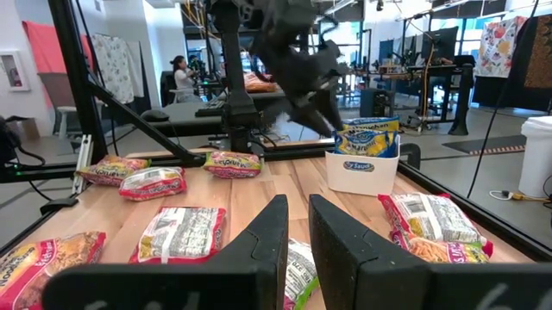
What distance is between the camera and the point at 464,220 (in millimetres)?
361

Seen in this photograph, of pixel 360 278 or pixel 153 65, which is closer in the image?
pixel 360 278

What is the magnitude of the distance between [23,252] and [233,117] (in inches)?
18.06

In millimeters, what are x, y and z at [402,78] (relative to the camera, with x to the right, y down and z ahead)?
(1918, -1171, 4181)

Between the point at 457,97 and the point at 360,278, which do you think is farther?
the point at 457,97

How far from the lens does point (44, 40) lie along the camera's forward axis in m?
3.423

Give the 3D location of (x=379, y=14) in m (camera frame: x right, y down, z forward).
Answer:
(1.719, -2.324, 4.532)

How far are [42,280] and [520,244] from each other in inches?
23.33

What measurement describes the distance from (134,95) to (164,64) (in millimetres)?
846

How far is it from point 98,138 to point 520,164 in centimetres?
351.4

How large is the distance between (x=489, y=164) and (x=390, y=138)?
2964mm

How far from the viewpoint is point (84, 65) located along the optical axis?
0.647 metres

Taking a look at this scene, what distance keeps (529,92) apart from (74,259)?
669.3 cm

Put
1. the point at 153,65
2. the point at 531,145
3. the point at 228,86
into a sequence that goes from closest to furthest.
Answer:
the point at 228,86 → the point at 531,145 → the point at 153,65

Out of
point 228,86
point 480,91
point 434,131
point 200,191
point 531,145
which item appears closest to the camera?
point 200,191

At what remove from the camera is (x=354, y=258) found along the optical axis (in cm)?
6.0

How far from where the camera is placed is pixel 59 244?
14.27 inches

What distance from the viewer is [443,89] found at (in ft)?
12.250

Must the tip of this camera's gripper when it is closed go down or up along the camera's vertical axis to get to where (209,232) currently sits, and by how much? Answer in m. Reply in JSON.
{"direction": "down", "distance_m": 0.088}

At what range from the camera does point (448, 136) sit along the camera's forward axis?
3.760 meters

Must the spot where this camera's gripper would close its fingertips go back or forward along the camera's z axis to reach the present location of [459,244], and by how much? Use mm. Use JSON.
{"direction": "forward", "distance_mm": 216}

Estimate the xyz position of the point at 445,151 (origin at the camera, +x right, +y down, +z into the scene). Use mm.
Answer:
(1955, -56, 3182)

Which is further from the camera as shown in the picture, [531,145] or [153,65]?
[153,65]

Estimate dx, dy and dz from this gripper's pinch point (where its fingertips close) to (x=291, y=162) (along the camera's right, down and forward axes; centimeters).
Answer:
(3.6, -0.4, 63.6)

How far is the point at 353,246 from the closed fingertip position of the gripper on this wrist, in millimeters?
45

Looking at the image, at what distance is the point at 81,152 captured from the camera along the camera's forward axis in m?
0.651

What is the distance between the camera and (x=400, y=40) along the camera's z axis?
448.8cm
